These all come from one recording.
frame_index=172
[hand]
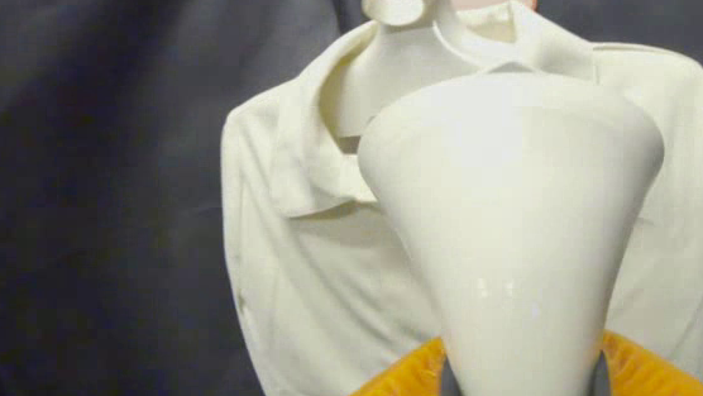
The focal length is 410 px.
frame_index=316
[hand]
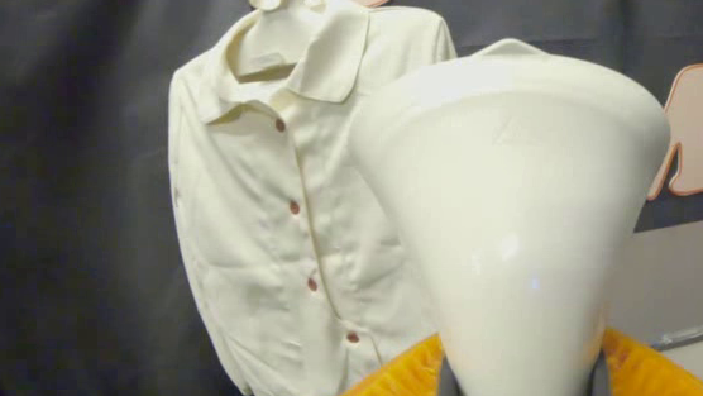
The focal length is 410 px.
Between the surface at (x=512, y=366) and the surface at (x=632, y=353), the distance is 39 mm.
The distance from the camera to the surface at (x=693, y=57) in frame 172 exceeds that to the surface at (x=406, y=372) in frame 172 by 268 mm.
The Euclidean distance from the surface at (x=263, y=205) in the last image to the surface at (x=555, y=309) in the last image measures 329 mm.
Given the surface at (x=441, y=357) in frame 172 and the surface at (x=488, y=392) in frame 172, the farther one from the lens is the surface at (x=441, y=357) in frame 172.
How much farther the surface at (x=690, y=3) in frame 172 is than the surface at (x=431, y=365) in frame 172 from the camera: 244 mm.
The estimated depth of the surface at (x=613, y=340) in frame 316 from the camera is 100 mm.
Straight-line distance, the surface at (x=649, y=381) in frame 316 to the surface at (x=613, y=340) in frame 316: 26 mm.
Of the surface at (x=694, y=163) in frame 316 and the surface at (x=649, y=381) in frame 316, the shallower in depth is the surface at (x=649, y=381) in frame 316.
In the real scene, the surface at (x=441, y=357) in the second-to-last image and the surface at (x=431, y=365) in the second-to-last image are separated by 5 mm, point to point.
